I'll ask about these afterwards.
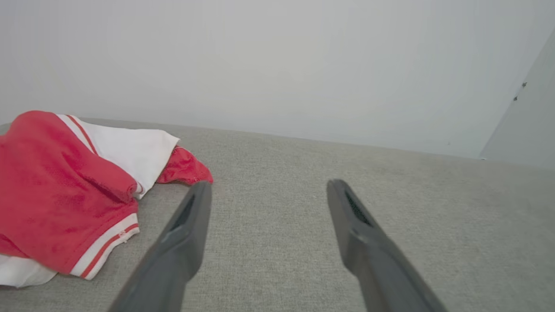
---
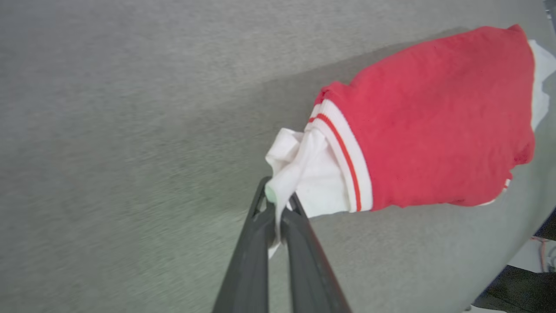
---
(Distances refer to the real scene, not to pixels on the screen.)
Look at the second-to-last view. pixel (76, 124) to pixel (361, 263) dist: 307 millimeters.
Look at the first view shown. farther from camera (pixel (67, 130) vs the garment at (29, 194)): Pixel (67, 130).
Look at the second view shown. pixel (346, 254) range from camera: 202 millimeters.
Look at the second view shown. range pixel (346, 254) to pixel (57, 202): 231 millimeters.
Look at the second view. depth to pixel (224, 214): 169 millimeters.
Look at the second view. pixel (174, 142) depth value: 164 millimeters.
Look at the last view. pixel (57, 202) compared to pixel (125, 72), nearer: Pixel (57, 202).
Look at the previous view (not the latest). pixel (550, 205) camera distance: 414 millimeters.
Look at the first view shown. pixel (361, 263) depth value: 78 millimeters.
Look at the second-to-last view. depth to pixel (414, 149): 751 millimeters.
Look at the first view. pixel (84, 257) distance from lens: 214 millimeters.
